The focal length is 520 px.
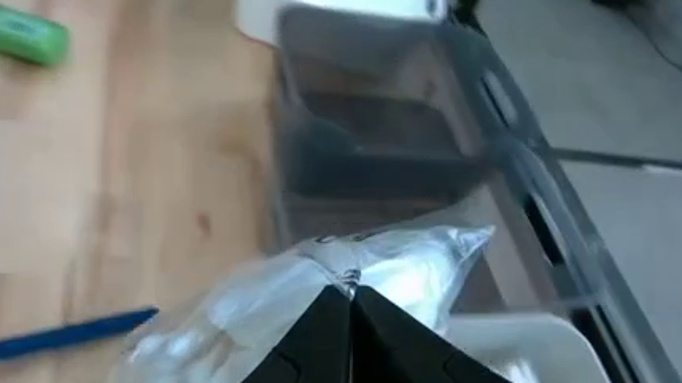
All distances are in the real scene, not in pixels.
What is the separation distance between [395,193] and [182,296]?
0.603 ft

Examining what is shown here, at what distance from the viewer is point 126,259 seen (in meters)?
0.32

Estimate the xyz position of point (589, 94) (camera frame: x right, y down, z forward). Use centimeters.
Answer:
(113.6, -44.2, 248.0)

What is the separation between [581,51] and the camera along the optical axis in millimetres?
2743

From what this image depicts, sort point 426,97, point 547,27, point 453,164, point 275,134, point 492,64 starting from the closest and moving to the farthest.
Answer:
point 453,164, point 275,134, point 492,64, point 426,97, point 547,27

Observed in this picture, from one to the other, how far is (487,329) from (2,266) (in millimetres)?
283

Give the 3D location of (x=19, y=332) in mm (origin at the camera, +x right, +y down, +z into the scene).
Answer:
(-178, 78, 272)

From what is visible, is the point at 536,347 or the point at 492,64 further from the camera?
the point at 492,64

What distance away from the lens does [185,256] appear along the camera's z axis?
335mm

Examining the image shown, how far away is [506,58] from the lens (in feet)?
8.08

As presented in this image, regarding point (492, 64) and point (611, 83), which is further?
point (611, 83)

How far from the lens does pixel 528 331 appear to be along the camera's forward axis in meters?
0.29

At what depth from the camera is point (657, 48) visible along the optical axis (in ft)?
10.02

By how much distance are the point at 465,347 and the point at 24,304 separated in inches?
9.91

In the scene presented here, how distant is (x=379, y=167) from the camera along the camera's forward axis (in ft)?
1.26

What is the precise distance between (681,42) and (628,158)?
4.325 feet

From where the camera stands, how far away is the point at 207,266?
0.34 meters
